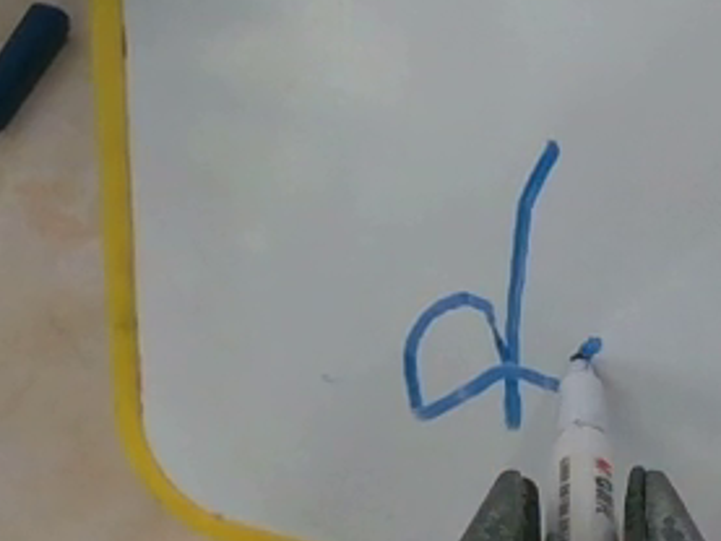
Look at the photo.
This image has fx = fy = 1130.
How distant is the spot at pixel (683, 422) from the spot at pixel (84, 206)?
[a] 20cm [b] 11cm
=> a
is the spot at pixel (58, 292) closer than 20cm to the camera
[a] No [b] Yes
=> a
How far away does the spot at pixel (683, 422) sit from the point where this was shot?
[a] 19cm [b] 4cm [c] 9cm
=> a
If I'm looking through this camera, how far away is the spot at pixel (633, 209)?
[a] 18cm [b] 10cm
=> a
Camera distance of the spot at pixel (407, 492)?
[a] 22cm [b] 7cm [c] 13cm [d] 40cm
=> a
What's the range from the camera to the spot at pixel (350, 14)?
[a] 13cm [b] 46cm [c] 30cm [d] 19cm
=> d
